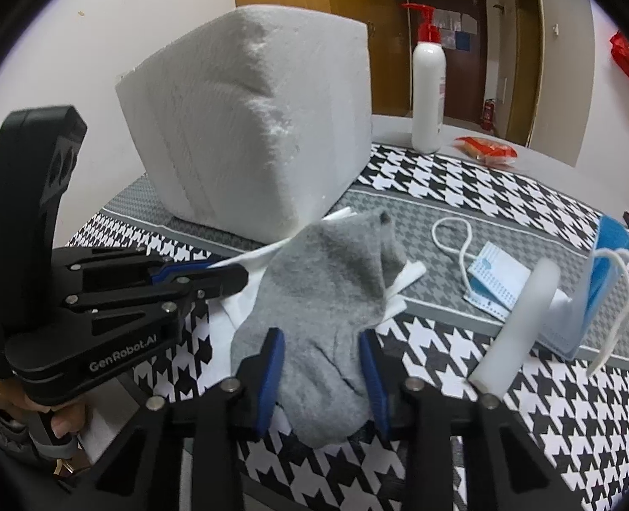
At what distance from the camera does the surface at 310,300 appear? That's 139 millimetres.
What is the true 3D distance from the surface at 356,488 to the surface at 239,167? It comes to 182 millimetres.
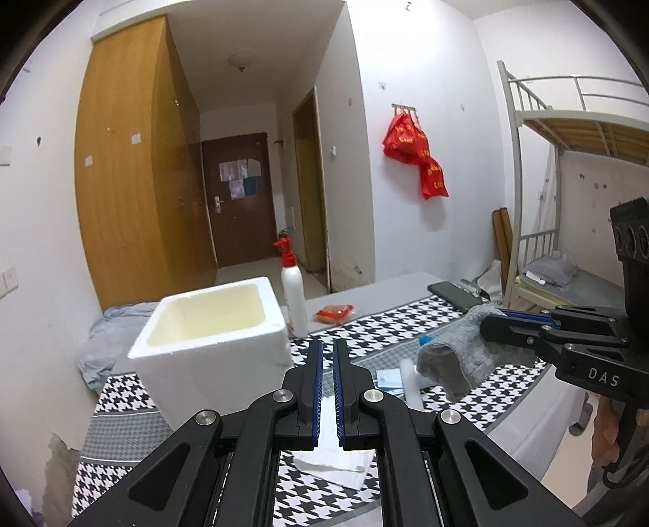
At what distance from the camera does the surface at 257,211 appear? That's 3705 millimetres.
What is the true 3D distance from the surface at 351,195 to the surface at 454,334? It comes to 1689 millimetres.
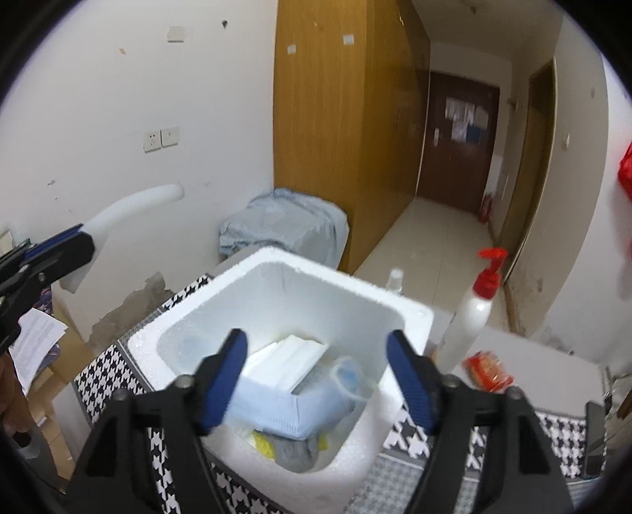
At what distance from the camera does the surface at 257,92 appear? That's 1092 millimetres.
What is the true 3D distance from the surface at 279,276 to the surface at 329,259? It comes to 1127 millimetres.
